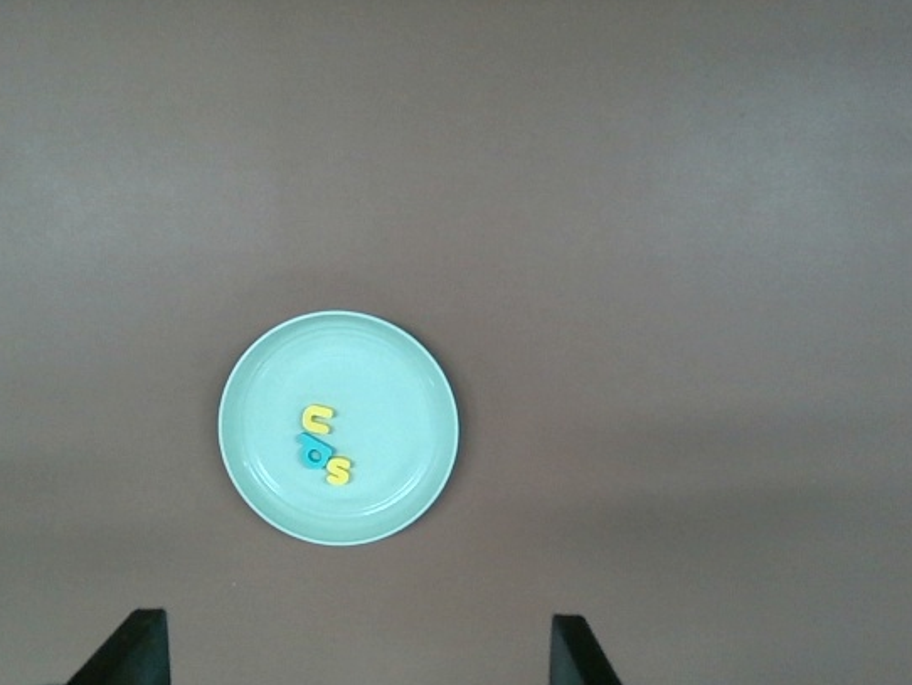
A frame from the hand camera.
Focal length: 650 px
In the end effector frame, the vertical misalignment between the approach axis and the blue plate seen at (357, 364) is 37 mm up.
Measured sideways from the fingers, the position of the blue plate is 28 mm left.
Only counting the approach direction, the blue plate is forward of the fingertip plane by 391 mm.
